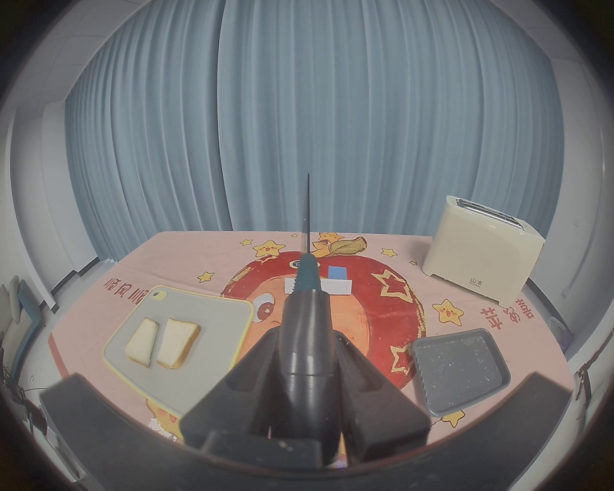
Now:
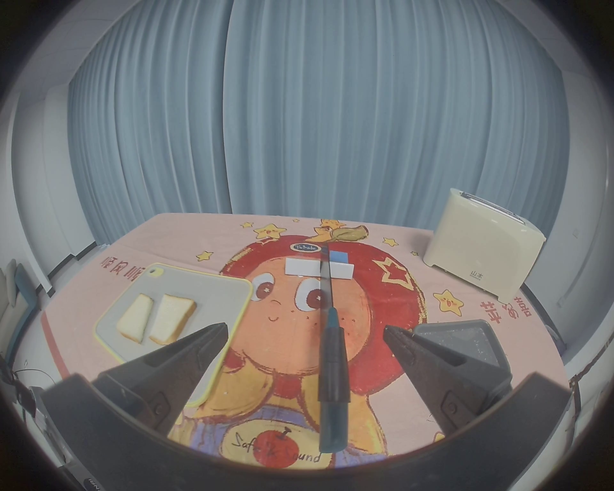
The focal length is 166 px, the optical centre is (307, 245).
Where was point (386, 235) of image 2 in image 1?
[384, 246]
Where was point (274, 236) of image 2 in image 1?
[273, 253]
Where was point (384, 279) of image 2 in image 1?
[383, 293]
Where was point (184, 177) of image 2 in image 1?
[183, 193]
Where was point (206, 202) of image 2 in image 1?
[206, 217]
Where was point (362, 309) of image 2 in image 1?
[361, 326]
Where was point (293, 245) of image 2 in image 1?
[292, 263]
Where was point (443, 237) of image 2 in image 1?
[440, 246]
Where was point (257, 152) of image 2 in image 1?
[254, 165]
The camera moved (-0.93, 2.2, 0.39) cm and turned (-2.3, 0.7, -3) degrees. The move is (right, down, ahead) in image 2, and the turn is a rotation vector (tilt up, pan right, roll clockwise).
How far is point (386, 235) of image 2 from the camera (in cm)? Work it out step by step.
Match in image 1: (384, 246)
Lens distortion: small
Without the rotation = (384, 246) rotated by (2.3, -0.7, 3) degrees = (382, 243)
Shift in y = 243 - 235 = 8 px, too small to triangulate
Estimated depth ~ 42.1 cm
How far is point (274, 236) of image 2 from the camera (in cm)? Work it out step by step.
Match in image 1: (273, 253)
Lens distortion: small
Without the rotation = (273, 253) rotated by (2.3, -0.7, 3) degrees = (271, 244)
Shift in y = 244 - 236 = 8 px, too small to triangulate
Estimated depth ~ 40.0 cm
